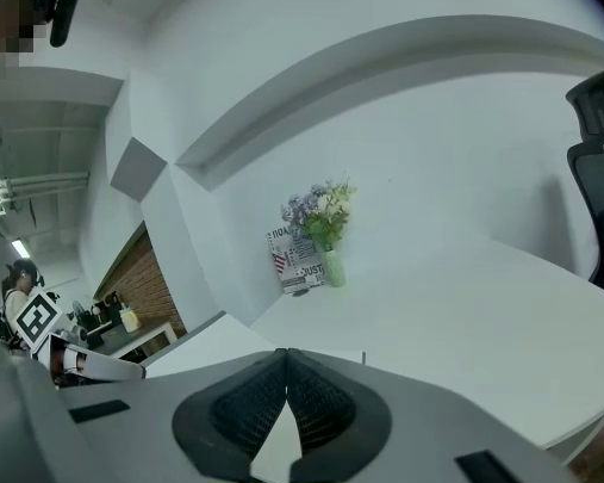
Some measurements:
pixel [392, 118] depth estimate:
0.533 m
distant one of pixel [274, 165], pixel [383, 230]:
pixel [274, 165]
Euclidean pixel [274, 165]–pixel [268, 222]:
0.237 m
camera depth of pixel [268, 222]:
0.753 m
range pixel [419, 348] to pixel [342, 191]:
0.445 m
distance between pixel [211, 283] and pixel [383, 230]:
0.712 m
